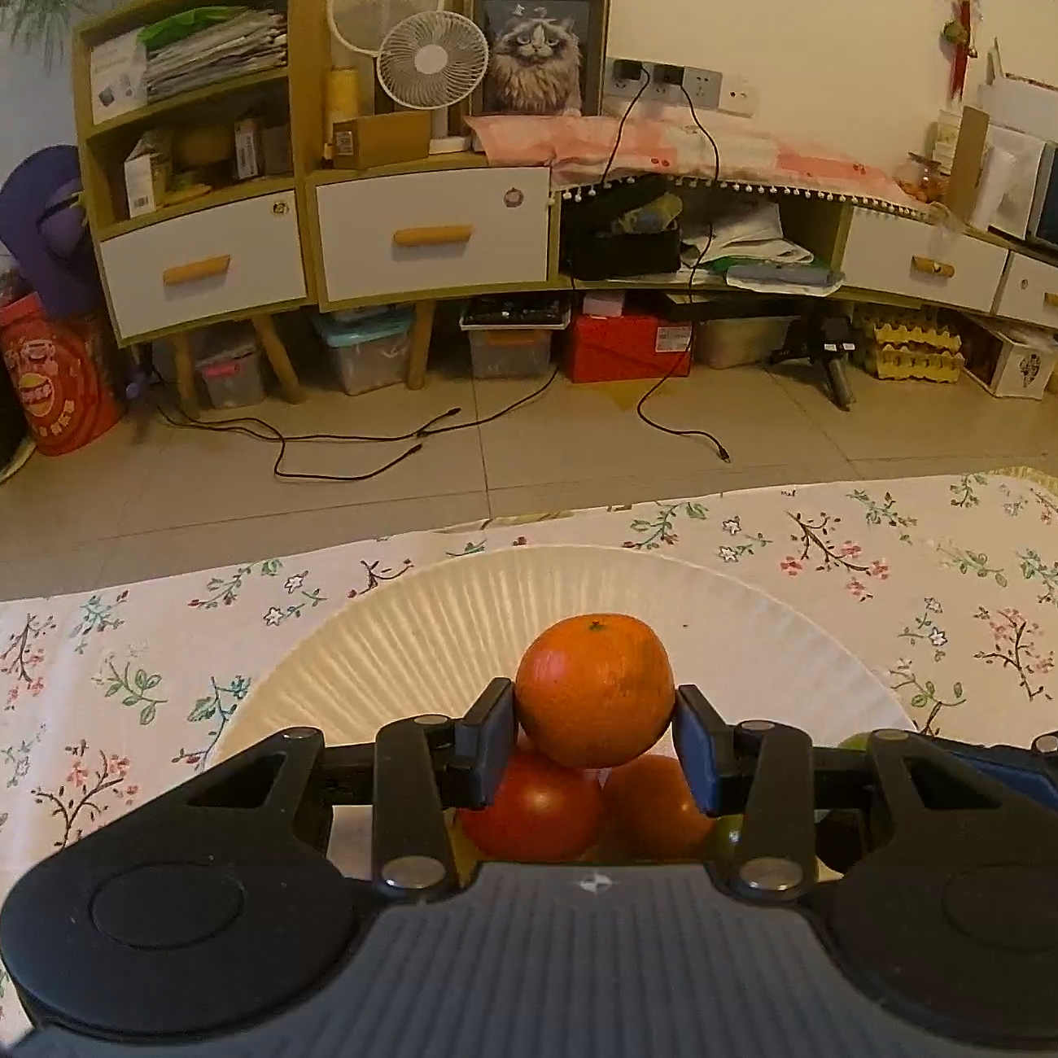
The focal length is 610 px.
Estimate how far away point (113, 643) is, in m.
0.21
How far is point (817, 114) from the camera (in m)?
0.99
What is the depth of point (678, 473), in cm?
89.4
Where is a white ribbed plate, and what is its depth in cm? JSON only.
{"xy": [424, 640], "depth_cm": 18.6}
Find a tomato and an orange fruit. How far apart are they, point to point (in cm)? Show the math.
Tomato: pixel (546, 813), depth: about 14.5 cm
Orange fruit: pixel (596, 684), depth: about 13.4 cm
Gap in the image plane: about 3.9 cm
Depth gap = 14.5 - 13.4 = 1.1 cm
Distance = sqrt(gap in the image plane^2 + depth gap^2) = sqrt(3.9^2 + 1.1^2) = 4.1 cm
